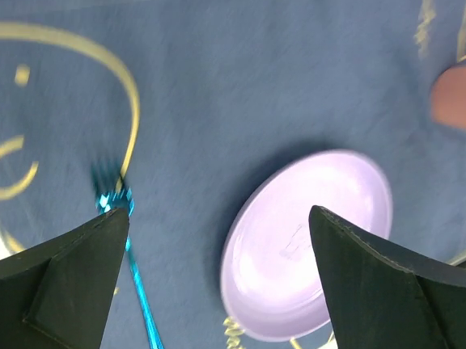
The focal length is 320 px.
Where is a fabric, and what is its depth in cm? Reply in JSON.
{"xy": [260, 74], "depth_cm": 24.6}
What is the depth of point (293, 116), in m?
0.271
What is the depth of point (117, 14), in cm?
19.2
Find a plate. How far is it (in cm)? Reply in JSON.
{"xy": [271, 291], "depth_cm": 32.4}
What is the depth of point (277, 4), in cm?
23.2
